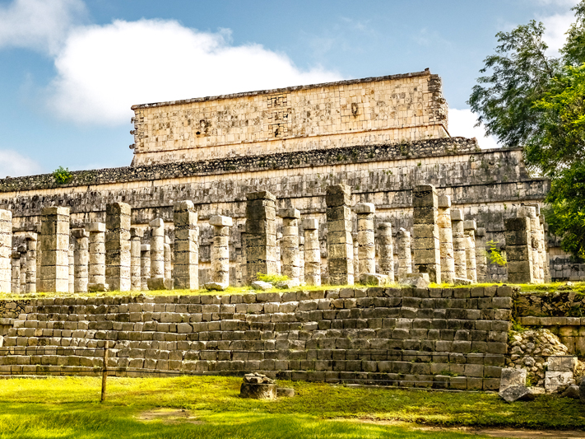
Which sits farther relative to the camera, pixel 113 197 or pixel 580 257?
pixel 113 197

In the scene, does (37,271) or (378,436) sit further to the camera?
(37,271)

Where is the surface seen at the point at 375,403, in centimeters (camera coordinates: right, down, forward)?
(95, 211, 838)

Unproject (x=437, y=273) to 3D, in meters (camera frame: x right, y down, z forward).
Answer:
(2.82, 1.06, 14.25)

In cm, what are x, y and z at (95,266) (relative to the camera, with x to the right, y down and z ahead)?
(-495, 118, 1803)

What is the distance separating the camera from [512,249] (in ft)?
44.9

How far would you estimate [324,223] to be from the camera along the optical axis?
2265 cm

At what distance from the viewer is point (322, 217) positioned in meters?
23.2

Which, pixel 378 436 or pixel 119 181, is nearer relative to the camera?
pixel 378 436

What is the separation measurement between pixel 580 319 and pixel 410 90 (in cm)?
1901

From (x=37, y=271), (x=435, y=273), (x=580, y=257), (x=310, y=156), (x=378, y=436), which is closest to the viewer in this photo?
(x=378, y=436)

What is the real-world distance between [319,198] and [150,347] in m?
13.0

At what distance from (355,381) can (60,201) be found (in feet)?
67.4

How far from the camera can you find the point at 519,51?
86.5 ft

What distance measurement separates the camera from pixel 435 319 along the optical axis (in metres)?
10.3

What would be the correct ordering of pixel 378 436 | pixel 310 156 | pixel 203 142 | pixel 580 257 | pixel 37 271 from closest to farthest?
pixel 378 436 → pixel 37 271 → pixel 580 257 → pixel 310 156 → pixel 203 142

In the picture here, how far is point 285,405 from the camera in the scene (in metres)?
8.38

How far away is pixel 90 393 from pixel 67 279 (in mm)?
7438

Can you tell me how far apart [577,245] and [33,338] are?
1225 centimetres

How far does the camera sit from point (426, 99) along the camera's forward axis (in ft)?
91.1

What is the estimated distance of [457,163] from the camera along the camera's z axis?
906 inches

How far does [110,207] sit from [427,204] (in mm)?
6908

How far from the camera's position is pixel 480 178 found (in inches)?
883
